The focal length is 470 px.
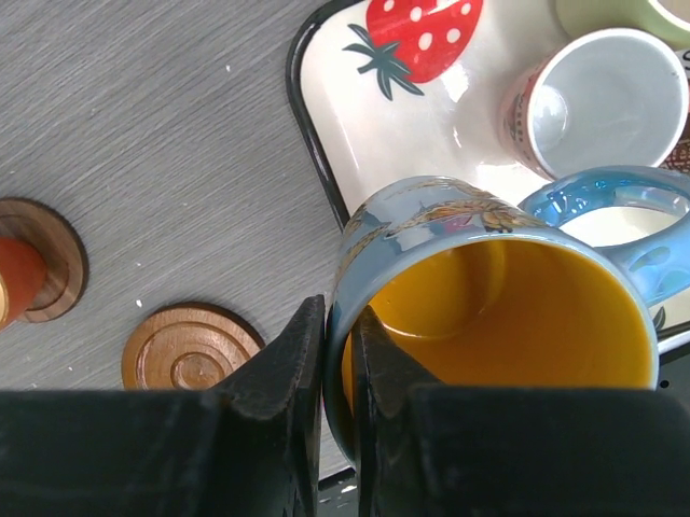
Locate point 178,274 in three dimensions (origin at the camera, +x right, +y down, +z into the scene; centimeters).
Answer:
(-11.7, 1.1, 32.6)

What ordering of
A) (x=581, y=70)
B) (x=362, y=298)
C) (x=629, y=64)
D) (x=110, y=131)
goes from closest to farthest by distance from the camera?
1. (x=362, y=298)
2. (x=629, y=64)
3. (x=581, y=70)
4. (x=110, y=131)

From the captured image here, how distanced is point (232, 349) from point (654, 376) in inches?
10.43

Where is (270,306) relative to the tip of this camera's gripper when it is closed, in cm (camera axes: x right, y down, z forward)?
(-5.0, 1.7, 18.0)

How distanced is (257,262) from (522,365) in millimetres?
203

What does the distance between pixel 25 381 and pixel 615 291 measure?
403 mm

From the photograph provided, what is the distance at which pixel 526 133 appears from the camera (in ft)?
0.685

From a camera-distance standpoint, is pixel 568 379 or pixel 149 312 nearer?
pixel 568 379

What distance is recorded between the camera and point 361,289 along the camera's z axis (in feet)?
0.371

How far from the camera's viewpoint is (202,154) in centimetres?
30.4

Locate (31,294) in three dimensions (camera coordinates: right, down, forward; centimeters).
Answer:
(-20.1, 2.3, 29.7)

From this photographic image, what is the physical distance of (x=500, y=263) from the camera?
18.1 cm

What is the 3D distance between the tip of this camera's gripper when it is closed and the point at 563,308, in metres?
0.074

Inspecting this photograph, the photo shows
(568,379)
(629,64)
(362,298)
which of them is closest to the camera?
(362,298)

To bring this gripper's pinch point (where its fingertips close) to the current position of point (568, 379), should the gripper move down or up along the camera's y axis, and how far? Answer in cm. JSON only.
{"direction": "down", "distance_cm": 2.1}

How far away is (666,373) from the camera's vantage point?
31.9cm

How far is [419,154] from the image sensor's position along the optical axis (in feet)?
0.962

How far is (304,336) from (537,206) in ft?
0.329

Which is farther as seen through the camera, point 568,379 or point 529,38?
point 529,38

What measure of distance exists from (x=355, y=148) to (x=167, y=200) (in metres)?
0.131

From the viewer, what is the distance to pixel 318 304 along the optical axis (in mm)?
140

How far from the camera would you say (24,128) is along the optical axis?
30.5cm

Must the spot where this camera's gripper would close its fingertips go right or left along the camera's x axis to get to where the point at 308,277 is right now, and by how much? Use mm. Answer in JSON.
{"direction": "left", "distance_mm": 22}

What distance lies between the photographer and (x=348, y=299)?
11.6 cm

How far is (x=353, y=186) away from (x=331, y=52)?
81 millimetres

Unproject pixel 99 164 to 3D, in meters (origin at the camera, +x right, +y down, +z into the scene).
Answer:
(-0.163, -0.063, 0.308)

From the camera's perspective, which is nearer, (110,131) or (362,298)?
(362,298)
